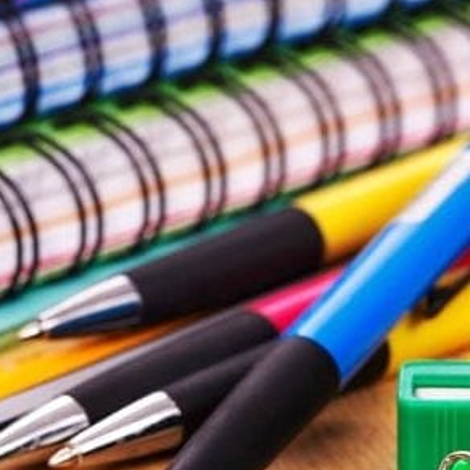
From the lens, the pen barrel grip located at (171, 361) is about 499 mm away.
The depth of the black ballpoint pen located at (247, 253) is 529 mm.
From the look of it, the spot at pixel (448, 187) is 523 mm from the camera.
The range from the camera to the spot at pixel (290, 324) is 511 mm.
